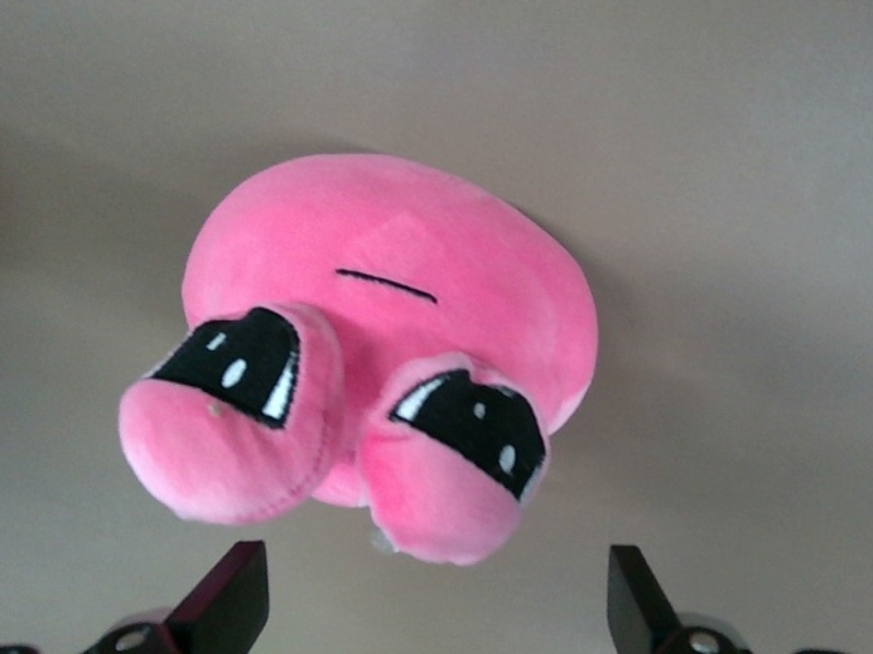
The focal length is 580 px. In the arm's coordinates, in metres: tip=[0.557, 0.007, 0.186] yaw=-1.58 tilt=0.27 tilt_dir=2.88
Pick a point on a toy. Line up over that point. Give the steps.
Toy: pixel (387, 352)
Where the gripper would land: (482, 330)
Gap right in the picture: about -0.021 m
Gap up in the picture: about 0.047 m (measured parallel to the ground, though from here the point appears below the landing spot)
Picture right, in the arm's axes = (cos(yaw), sin(yaw)) = (cos(-1.58), sin(-1.58)) = (-0.009, -1.000)
Picture up, in the arm's axes = (-sin(yaw), cos(yaw)) = (1.000, -0.009)
Move = gap right * picture right + gap up * picture up = -0.021 * (-0.009, -1.000) + 0.047 * (1.000, -0.009) = (0.047, 0.021) m
Goal = tip + move = (0.557, 0.007) + (0.047, 0.021) = (0.604, 0.028) m
Distance to move = sqrt(0.047^2 + 0.021^2) = 0.051 m
Lined up to begin with (within 0.02 m)? 0.051 >= 0.02, so no
